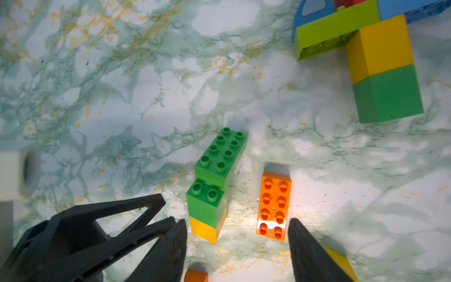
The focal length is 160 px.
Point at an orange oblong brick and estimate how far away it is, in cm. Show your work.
Position in the image: (274, 207)
Opposite edges: (259, 204), (288, 208)
Size in pixels = sqrt((288 - 259)^2 + (208 - 204)^2) = 29 px
Physical size ≈ 3.1 cm
Depth = focal length * physical size / size in pixels = 160 * 3.1 / 29 = 17.1 cm
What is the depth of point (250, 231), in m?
0.201
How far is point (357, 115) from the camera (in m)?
0.165
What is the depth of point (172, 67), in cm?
21.4
